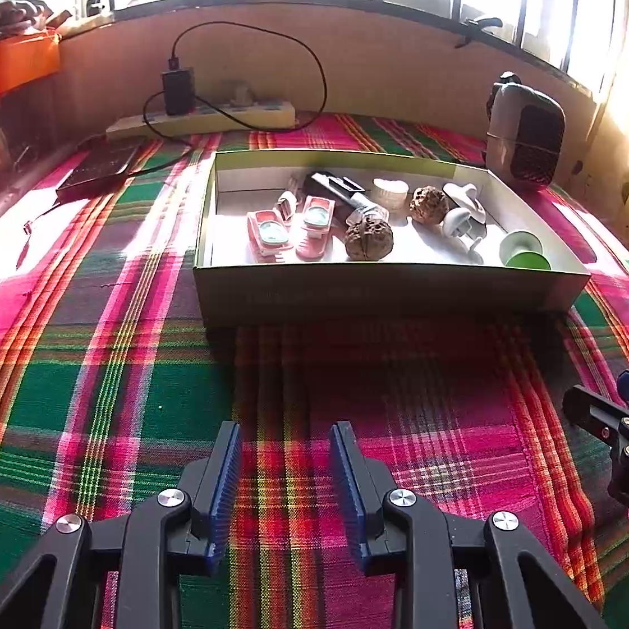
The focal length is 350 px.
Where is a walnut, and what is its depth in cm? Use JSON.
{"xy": [370, 238], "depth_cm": 17.7}
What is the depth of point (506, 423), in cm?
13.2
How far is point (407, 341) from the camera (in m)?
0.161
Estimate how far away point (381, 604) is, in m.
0.088
